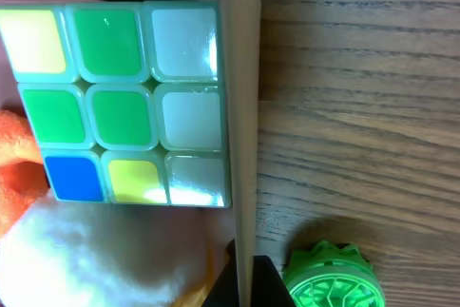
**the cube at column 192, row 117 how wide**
0.7 inches

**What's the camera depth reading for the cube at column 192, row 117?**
3.2 inches

